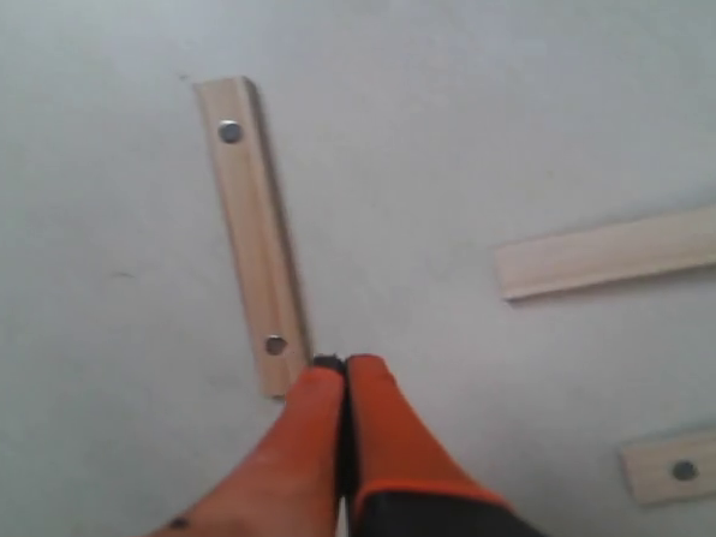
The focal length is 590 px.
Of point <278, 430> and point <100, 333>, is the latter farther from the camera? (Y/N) Y.
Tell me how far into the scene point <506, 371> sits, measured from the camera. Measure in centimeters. 21
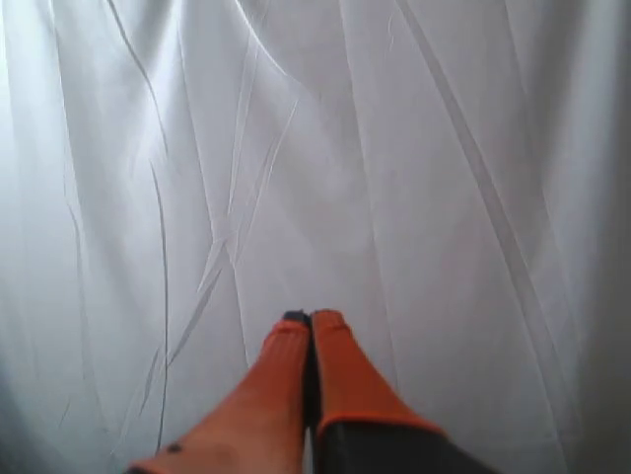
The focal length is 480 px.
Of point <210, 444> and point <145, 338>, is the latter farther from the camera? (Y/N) Y.
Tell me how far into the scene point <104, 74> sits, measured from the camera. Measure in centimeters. 88
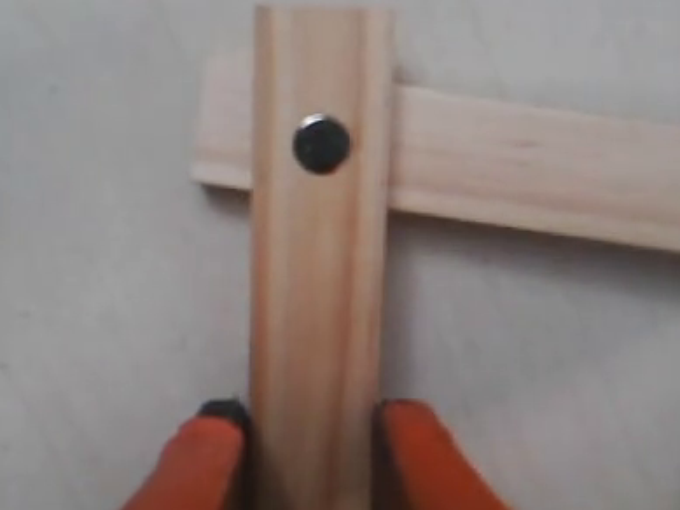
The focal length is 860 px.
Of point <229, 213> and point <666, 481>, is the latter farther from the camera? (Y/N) Y.
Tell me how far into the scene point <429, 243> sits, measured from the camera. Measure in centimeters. 13
